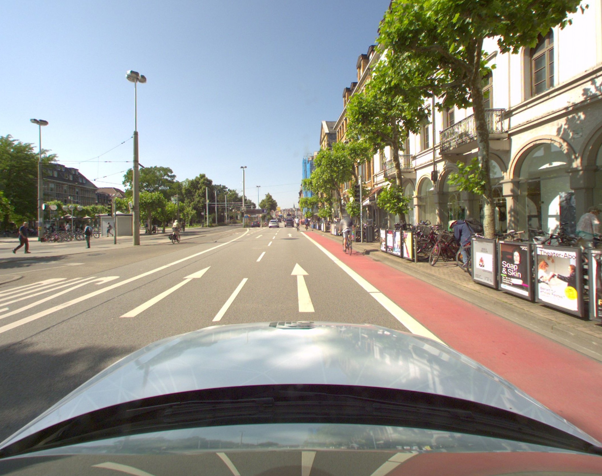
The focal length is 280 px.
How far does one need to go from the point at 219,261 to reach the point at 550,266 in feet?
29.7

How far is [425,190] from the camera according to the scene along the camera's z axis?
18128 millimetres

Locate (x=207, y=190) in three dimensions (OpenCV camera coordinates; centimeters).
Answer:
(-2430, -1211, 6887)

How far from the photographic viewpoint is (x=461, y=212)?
51.4ft

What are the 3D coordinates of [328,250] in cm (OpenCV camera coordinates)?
(126, 58, 1339)

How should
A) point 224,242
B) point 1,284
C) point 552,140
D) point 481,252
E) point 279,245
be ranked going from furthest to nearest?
point 224,242 → point 279,245 → point 552,140 → point 1,284 → point 481,252

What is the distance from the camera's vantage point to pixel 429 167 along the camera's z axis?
16.6 m

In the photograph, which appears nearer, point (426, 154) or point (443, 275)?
point (443, 275)

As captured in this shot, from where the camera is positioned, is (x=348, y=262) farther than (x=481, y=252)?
Yes

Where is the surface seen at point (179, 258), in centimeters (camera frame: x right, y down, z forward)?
(-539, 85, 1198)

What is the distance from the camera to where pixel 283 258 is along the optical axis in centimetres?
1080

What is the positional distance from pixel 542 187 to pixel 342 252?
26.7 feet

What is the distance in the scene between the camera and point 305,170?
249 ft

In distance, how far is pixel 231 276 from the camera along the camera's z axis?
24.3 ft

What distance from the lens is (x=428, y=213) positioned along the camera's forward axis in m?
18.4

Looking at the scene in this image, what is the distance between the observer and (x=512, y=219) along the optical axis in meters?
10.9

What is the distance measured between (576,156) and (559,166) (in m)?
1.67

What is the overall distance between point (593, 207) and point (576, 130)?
2401mm

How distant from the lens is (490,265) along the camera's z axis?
5.72 metres

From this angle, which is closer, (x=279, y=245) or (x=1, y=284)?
(x=1, y=284)

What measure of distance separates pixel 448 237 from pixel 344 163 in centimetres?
1233

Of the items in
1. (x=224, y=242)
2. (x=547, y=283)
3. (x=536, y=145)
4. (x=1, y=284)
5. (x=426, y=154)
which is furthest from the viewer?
(x=224, y=242)

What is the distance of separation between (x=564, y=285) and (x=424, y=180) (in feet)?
47.4
